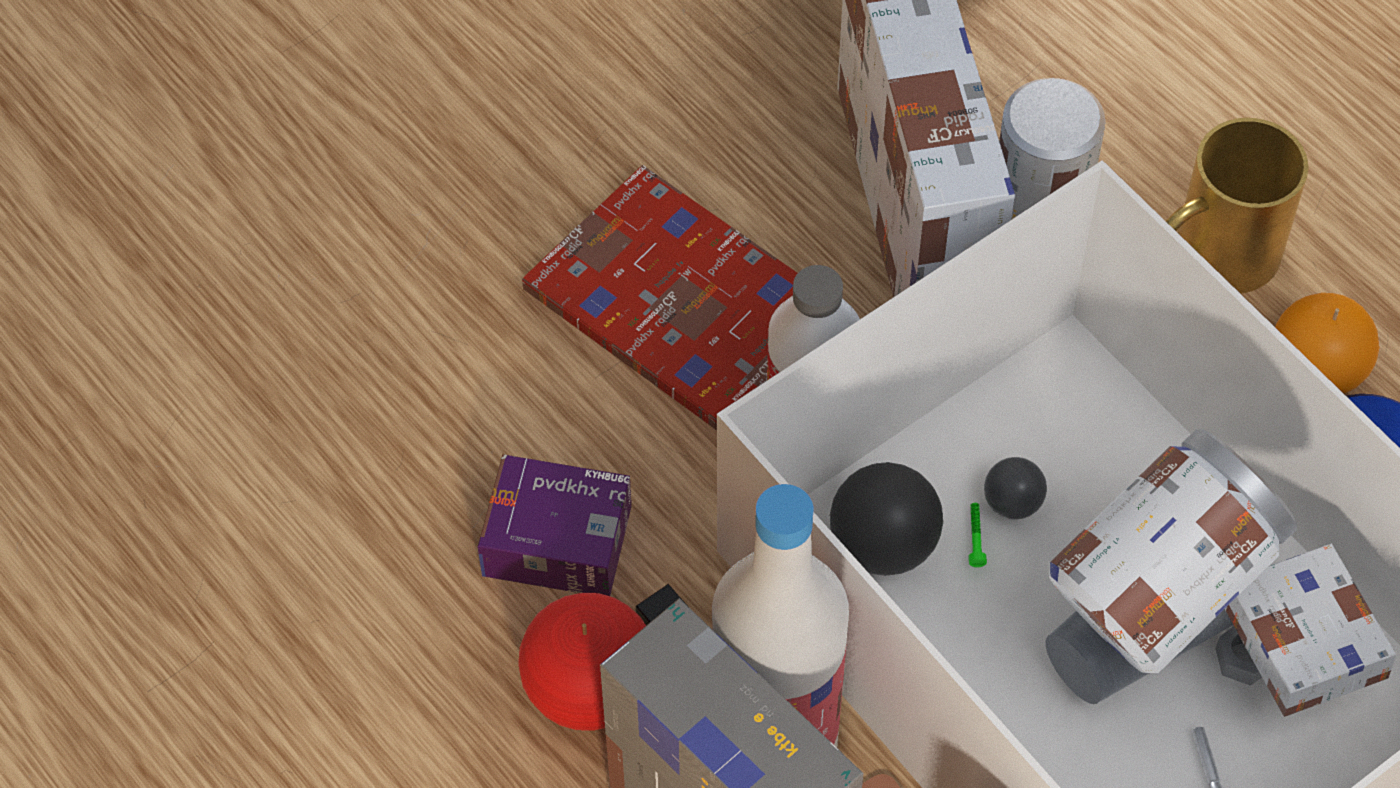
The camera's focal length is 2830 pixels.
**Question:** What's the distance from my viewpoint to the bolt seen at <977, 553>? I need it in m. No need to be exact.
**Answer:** around 1.8 metres

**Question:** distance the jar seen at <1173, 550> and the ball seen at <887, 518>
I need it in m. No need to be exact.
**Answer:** around 0.2 metres

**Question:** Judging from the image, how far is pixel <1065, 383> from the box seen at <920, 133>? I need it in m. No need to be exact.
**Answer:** around 0.2 metres

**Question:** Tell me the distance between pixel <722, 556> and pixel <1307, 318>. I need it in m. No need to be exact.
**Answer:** around 0.4 metres

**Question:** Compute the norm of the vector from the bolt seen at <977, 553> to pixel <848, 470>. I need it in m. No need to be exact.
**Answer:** around 0.1 metres

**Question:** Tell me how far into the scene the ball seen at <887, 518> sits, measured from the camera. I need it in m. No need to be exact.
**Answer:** around 1.7 metres

